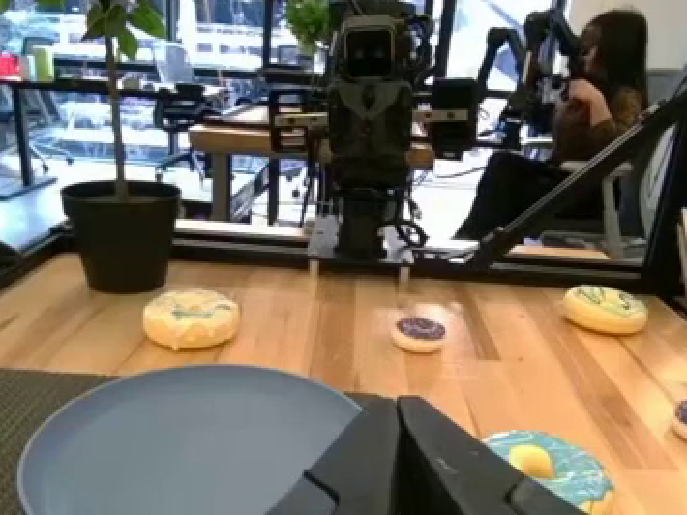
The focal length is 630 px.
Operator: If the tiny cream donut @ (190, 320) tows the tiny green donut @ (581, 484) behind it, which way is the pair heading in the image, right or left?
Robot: left
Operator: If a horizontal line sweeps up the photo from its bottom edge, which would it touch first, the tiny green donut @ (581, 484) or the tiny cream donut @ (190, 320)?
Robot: the tiny green donut
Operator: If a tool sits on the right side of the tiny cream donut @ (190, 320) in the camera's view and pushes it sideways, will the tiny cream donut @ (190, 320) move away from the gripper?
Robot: yes
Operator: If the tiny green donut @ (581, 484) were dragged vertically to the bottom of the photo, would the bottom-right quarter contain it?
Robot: yes
